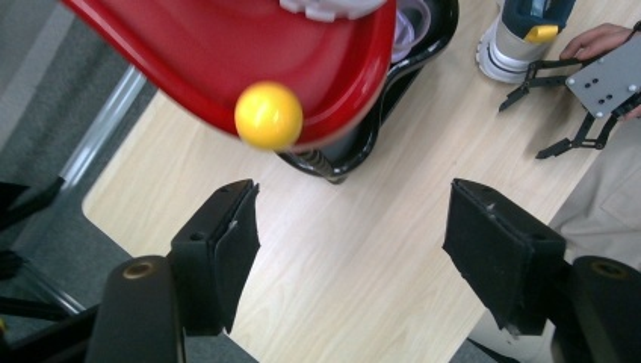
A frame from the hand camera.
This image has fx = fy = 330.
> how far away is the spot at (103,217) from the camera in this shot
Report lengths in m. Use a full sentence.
The distance between the lens and the spot at (103,217) is 0.534 metres.
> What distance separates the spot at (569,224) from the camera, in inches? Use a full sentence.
The spot at (569,224) appears at a camera distance of 21.7 inches.
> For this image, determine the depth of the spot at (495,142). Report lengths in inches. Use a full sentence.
The depth of the spot at (495,142) is 18.2 inches.
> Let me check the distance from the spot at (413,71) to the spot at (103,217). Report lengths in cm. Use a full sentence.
The actual distance between the spot at (413,71) and the spot at (103,217) is close to 53.9 centimetres.
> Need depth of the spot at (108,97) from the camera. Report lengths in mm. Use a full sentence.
The camera is separated from the spot at (108,97) by 1189 millimetres.
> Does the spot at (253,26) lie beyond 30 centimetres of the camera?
No
